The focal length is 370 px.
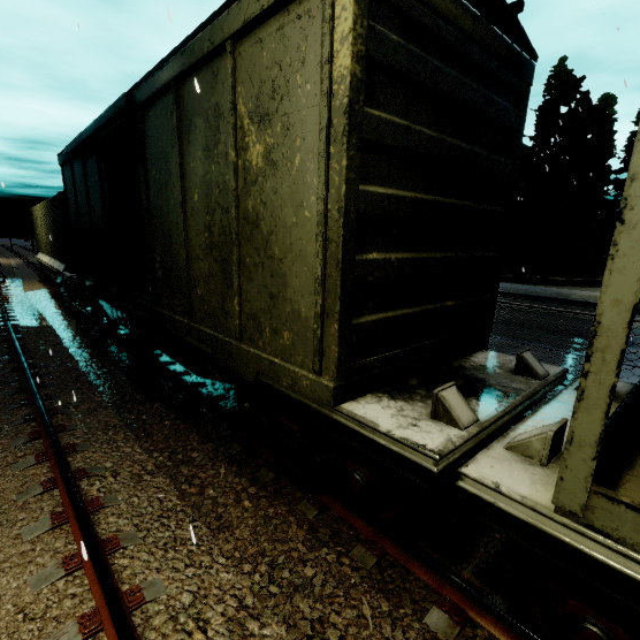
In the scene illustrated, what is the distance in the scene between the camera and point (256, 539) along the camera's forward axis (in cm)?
356

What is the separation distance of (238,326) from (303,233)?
4.75 ft

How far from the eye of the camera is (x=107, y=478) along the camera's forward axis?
4311 millimetres

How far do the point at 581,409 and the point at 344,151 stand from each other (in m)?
2.17

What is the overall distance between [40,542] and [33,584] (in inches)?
19.5

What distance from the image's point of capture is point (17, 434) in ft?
16.9

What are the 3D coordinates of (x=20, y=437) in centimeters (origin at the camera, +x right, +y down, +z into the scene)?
(-426, 168, 504)

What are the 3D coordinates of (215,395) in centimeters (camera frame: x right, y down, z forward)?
(-195, 142, 676)

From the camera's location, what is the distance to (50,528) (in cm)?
346

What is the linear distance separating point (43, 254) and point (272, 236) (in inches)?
817

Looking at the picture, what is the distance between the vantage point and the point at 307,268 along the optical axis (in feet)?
10.4

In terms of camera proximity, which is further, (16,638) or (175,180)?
(175,180)

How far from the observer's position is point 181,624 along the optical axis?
267 cm

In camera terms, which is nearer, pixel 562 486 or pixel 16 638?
pixel 562 486

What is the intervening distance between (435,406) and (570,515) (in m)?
1.15

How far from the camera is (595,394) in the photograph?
178 centimetres

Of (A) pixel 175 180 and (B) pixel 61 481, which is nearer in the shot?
(B) pixel 61 481

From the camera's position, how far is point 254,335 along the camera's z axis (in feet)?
12.9

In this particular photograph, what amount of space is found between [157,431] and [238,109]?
451 cm

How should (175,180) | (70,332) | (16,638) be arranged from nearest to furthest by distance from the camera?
(16,638)
(175,180)
(70,332)

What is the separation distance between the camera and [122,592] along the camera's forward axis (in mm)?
2843

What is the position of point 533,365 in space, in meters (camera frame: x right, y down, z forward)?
(2.31, 0.50, 4.05)

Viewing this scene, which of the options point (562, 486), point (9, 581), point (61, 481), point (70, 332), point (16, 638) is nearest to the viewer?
point (562, 486)
